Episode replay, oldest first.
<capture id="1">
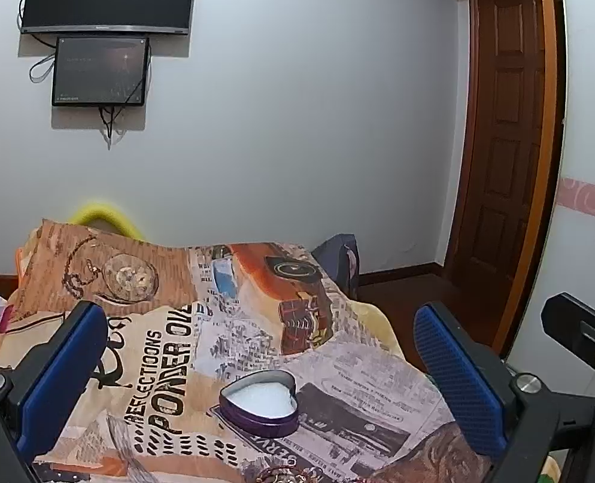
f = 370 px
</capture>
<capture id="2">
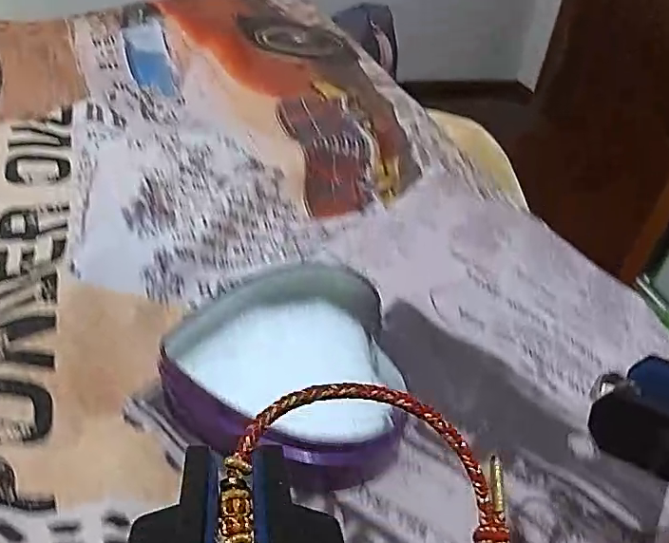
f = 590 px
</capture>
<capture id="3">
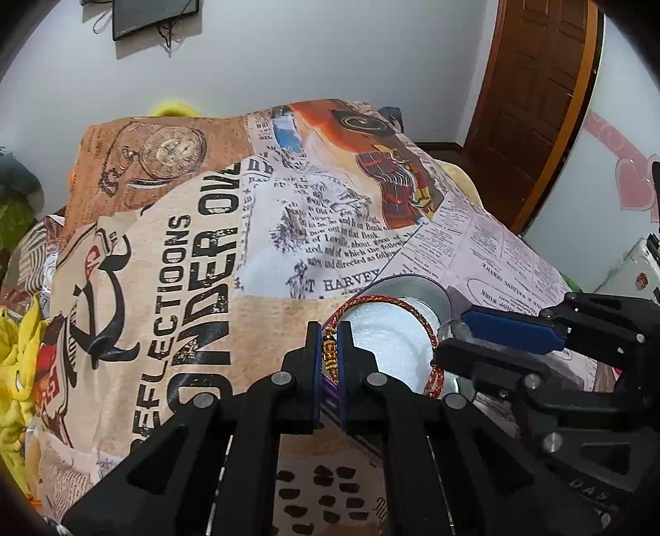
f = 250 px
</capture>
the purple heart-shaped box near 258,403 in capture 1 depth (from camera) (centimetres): 43
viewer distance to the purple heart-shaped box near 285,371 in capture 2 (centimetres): 23
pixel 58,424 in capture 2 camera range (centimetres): 21
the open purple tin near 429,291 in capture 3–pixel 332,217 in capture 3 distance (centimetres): 11
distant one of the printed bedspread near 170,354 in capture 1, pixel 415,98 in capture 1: pixel 415,98 in capture 1
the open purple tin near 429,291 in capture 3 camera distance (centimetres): 16
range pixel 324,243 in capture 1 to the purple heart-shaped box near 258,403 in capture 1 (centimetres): 143
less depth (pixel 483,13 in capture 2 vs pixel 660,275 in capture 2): pixel 660,275 in capture 2
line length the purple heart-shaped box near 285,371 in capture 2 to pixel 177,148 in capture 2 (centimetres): 19
